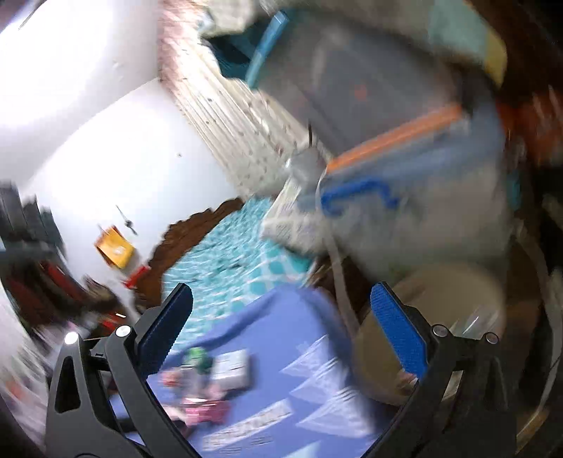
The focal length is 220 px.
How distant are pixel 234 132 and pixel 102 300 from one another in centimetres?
210.1

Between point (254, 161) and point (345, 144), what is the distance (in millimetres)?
1589

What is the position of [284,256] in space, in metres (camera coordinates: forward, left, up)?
(0.786, -0.011, -0.107)

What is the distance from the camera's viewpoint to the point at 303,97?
1.183 feet

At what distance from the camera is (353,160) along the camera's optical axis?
330 mm

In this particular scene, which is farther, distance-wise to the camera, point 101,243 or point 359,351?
point 101,243

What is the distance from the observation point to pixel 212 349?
0.532 metres

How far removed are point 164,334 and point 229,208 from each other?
2449 millimetres

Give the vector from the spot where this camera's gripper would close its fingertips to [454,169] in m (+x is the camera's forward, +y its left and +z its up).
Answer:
(0.059, -0.200, 0.103)

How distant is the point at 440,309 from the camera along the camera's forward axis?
10.65 inches

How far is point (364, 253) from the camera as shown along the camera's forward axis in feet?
1.473

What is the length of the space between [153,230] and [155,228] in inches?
1.27

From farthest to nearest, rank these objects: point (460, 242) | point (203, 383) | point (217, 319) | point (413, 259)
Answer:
point (217, 319) > point (203, 383) > point (413, 259) > point (460, 242)

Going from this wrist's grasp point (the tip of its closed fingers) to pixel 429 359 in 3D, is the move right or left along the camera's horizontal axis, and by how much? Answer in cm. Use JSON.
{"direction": "right", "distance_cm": 5.1}

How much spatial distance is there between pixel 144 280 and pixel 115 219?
30.19 inches

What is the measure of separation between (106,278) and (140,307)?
530 millimetres

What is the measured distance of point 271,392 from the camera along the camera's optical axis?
285 mm

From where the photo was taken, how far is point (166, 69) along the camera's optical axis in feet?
6.183

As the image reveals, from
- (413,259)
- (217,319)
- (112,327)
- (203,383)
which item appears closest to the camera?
(413,259)

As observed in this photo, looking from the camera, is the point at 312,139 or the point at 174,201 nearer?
the point at 312,139

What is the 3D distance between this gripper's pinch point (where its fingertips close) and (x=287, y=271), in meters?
0.606

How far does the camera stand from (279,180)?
176.4cm

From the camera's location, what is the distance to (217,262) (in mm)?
1576

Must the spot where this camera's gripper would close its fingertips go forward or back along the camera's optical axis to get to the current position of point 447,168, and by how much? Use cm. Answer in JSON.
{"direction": "forward", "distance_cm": 6.6}

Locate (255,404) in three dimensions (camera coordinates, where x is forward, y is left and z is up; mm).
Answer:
(273, 43, -298)

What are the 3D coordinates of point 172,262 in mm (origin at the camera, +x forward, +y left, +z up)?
(2104, 1170, -384)

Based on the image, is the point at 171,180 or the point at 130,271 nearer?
the point at 130,271
